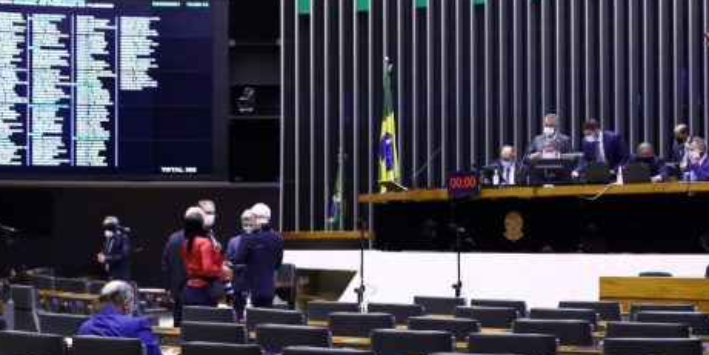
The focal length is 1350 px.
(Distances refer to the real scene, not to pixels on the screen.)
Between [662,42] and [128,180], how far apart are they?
729 cm

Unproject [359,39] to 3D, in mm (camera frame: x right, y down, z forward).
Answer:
(69, -2012, 19636)

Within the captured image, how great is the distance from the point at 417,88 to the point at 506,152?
5434mm

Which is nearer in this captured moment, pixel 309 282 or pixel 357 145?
pixel 309 282

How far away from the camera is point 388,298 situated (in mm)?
12996

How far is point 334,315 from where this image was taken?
813 cm

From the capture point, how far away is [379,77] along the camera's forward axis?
1935cm

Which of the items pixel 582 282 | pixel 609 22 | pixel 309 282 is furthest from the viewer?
pixel 609 22

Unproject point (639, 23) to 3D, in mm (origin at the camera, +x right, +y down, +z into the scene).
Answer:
(3689, -1994, 17403)

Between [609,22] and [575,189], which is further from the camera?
[609,22]

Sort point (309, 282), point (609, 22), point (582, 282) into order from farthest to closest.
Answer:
point (609, 22) → point (309, 282) → point (582, 282)

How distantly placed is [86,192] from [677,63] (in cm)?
900

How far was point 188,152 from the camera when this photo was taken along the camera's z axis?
1862 centimetres

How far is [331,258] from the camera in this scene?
46.6 ft

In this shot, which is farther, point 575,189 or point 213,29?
point 213,29

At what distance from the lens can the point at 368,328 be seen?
26.1 feet

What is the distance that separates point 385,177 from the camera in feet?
53.7

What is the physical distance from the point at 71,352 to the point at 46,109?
1192 centimetres

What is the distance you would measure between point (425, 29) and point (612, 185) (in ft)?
24.5

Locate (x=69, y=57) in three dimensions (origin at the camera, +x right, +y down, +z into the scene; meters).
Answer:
(-3.75, -1.58, 17.92)

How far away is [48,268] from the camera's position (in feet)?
63.0

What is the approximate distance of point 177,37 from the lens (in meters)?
18.6

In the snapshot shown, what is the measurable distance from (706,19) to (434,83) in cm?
402
